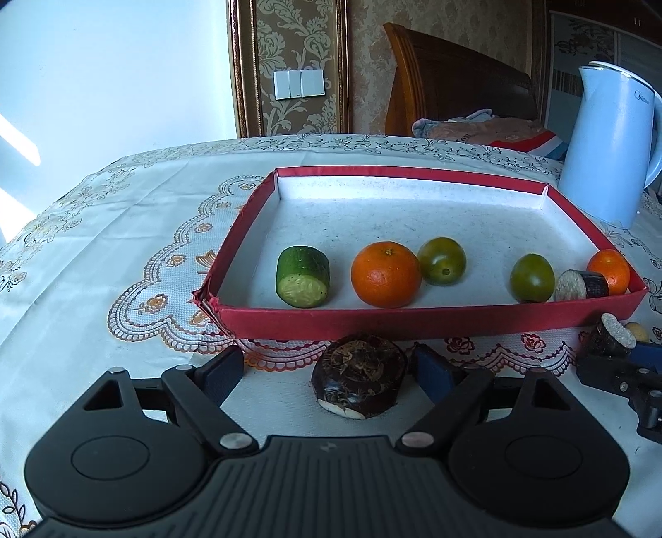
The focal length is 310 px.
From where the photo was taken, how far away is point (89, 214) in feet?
1.10

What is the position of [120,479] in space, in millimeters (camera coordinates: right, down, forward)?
(-40, 39, 40)

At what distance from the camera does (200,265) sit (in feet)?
0.77

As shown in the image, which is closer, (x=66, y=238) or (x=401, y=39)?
(x=66, y=238)

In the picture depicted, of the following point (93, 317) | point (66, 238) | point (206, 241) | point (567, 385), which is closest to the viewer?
point (567, 385)

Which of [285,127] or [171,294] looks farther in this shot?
[285,127]

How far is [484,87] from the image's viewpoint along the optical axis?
4.327 ft

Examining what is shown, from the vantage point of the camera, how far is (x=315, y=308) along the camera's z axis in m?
0.19

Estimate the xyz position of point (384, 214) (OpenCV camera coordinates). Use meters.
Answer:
(0.054, -0.058, 0.287)

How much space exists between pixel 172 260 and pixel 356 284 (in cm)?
16.0

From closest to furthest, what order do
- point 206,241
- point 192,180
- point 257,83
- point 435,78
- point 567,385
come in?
point 567,385 → point 206,241 → point 192,180 → point 257,83 → point 435,78

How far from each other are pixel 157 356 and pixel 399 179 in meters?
0.27

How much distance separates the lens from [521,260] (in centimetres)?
18.2

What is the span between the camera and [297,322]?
155mm

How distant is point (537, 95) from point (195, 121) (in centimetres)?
292.0

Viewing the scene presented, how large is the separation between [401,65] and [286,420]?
4.038ft

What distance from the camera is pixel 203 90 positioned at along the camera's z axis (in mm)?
688

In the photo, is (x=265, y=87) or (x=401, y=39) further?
(x=401, y=39)

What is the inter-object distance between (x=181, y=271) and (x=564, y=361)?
28.4cm

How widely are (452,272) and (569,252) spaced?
6.53 inches

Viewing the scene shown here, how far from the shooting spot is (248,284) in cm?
20.7

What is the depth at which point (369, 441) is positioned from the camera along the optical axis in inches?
2.36

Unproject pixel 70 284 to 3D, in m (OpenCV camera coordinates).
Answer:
(-0.242, 0.008, 0.217)
